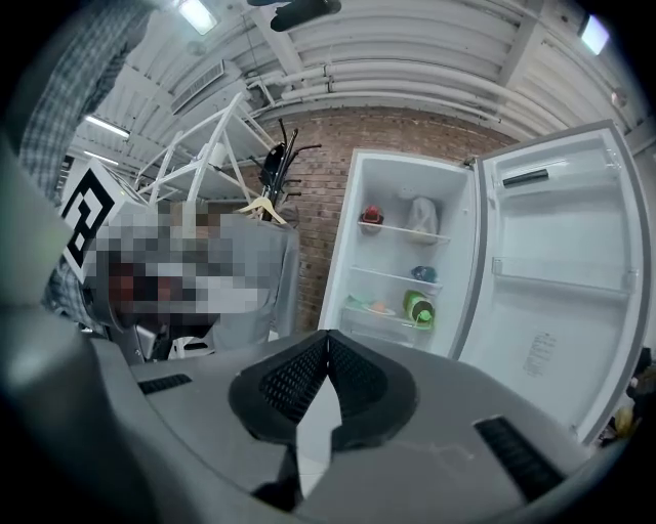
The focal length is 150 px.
Input: Tell me which of the egg at pixel <377, 306> and the fridge at pixel <410, 257> sits nearer to the lens.
Output: The egg
Input: Checking: how far is the white bag at pixel <420, 216> from my camera right now?
Output: 680 mm
Input: Distance of pixel <312, 309> from the lens?
Output: 1141 mm
